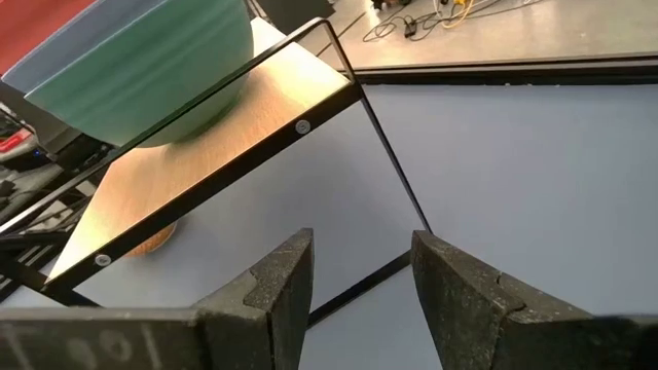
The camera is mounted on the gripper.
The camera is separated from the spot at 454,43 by 253 centimetres.
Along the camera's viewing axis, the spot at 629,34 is 165 centimetres out.
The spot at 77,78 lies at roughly 16 centimetres from the camera.
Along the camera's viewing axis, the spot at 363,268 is 28 centimetres out.
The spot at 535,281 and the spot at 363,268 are 13 centimetres apart.
